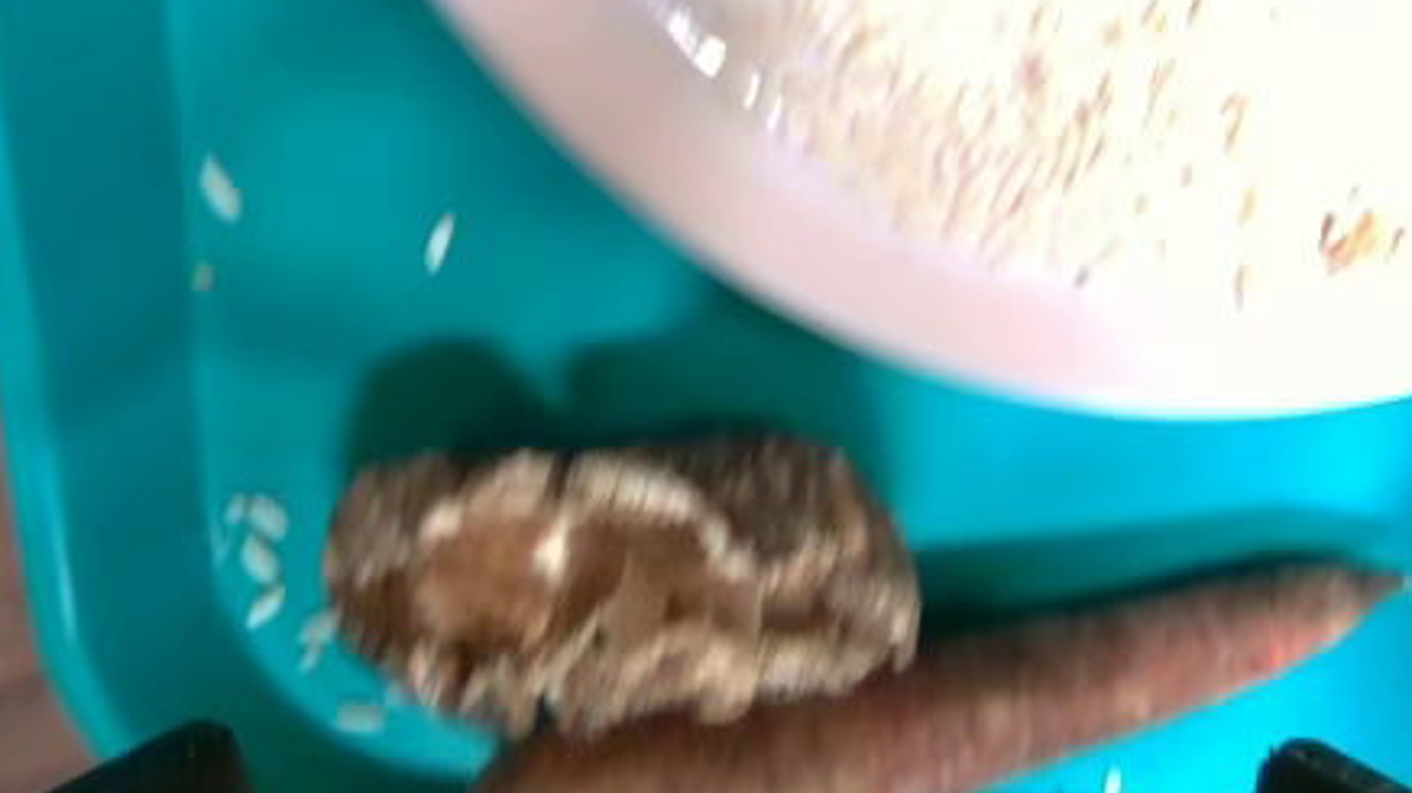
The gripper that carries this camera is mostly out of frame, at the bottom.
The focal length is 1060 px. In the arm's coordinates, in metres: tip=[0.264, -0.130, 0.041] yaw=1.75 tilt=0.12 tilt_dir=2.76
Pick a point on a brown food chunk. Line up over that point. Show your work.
Brown food chunk: pixel (610, 584)
Spot straight below the gripper: (732, 642)
Error right in the picture: about -0.013 m
Error up in the picture: about 0.004 m
Picture right, in the arm's axes = (cos(yaw), sin(yaw)) = (cos(1.75), sin(1.75)) = (-0.178, 0.984)
Picture up, in the arm's axes = (-sin(yaw), cos(yaw)) = (-0.984, -0.178)
Move = error right * picture right + error up * picture up = -0.013 * (-0.178, 0.984) + 0.004 * (-0.984, -0.178) = (-0.002, -0.014) m
Goal = tip + move = (0.264, -0.130) + (-0.002, -0.014) = (0.262, -0.144) m
Length of the move = sqrt((-0.002)^2 + (-0.014)^2) = 0.014 m
Lined up already (within 0.02 m)? 0.014 < 0.02, so yes
